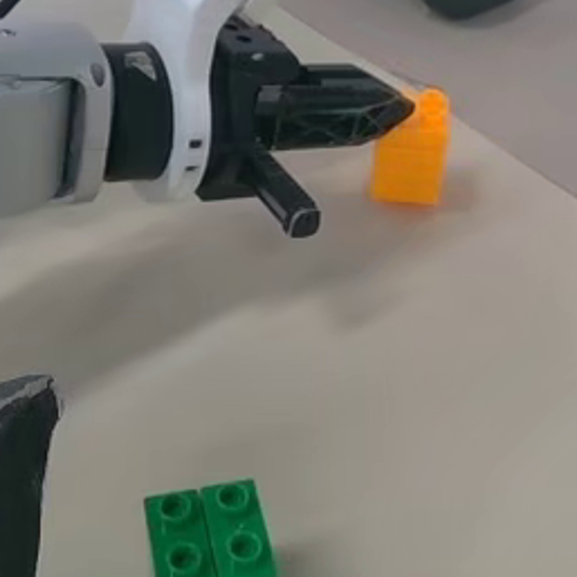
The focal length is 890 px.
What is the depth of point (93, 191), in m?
0.303
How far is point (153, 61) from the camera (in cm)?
30.3
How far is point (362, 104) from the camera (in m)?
0.352
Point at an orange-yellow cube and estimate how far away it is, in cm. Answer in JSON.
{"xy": [411, 153], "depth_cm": 38.1}
